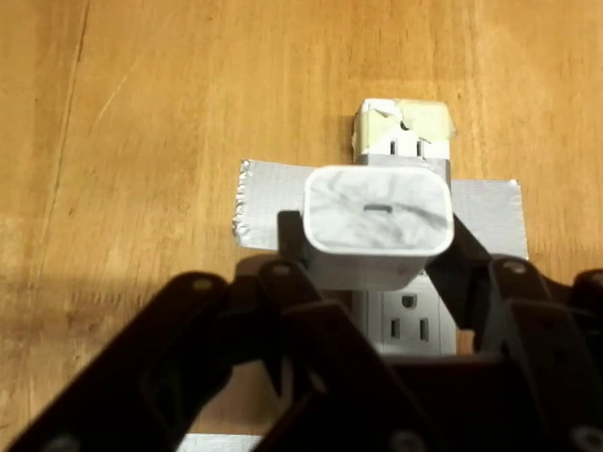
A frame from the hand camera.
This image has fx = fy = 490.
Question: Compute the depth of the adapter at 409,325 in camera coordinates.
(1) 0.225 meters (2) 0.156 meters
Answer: 1

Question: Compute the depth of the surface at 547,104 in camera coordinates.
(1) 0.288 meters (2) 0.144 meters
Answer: 1

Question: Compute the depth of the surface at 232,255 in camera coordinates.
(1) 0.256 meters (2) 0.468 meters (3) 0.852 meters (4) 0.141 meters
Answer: 1

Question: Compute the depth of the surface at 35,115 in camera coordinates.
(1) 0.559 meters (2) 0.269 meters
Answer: 2

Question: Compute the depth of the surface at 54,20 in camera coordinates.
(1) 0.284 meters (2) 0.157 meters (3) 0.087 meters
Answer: 1

